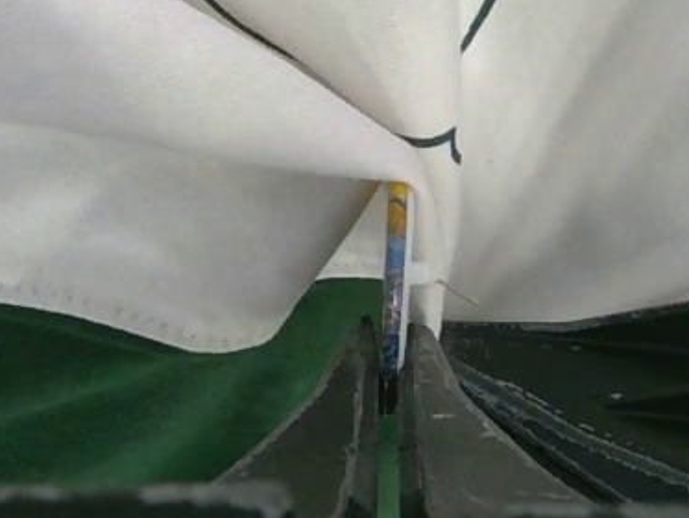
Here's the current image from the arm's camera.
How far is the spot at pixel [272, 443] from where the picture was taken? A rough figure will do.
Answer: 9 centimeters
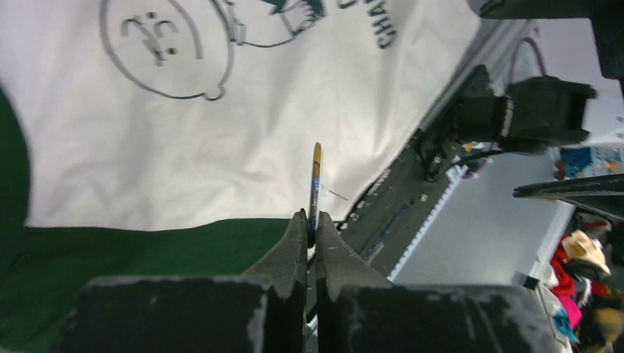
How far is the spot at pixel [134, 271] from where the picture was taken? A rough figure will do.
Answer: 23 centimeters
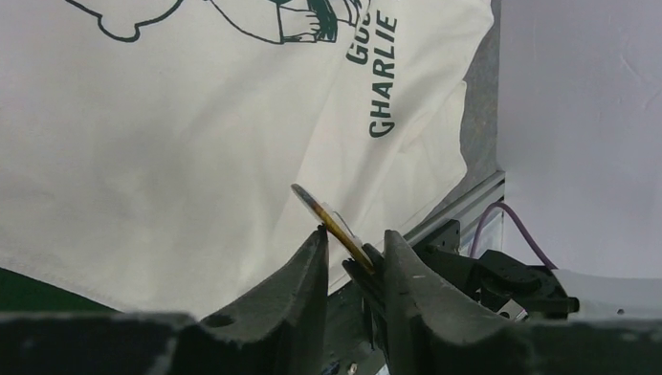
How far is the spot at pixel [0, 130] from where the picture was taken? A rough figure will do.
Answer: 15 centimeters
